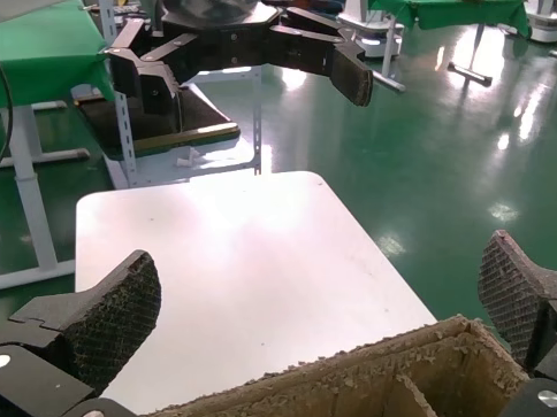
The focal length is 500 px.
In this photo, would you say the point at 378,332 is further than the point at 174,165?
No

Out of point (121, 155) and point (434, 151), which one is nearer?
point (121, 155)

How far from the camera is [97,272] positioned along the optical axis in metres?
0.866

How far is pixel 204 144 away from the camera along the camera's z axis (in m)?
1.843

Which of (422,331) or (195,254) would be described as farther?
(195,254)

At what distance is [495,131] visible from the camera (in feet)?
10.297

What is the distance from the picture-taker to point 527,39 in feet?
16.555

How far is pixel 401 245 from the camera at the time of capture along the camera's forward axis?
2.119 meters

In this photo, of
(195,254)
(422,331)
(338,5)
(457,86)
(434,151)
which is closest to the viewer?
(422,331)

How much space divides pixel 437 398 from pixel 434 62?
4300 mm

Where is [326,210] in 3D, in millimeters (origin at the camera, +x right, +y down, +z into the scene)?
(98, 5, 1036)

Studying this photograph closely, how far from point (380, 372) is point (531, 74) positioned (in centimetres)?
439.6

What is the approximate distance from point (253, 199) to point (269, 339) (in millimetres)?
392

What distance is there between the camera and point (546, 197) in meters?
2.472

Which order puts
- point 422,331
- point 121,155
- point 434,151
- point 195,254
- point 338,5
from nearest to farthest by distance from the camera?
point 422,331, point 195,254, point 121,155, point 434,151, point 338,5

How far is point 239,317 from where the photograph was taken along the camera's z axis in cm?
78.2

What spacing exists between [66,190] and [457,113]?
98.12 inches

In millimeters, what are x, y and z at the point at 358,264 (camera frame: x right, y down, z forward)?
(142, 101, 891)

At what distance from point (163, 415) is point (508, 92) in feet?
12.994

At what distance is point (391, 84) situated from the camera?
375.2 cm

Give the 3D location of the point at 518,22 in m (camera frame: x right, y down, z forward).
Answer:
(1.800, -1.399, 3.743)

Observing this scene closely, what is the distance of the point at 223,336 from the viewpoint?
75.0cm

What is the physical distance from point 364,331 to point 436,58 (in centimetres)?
416.9
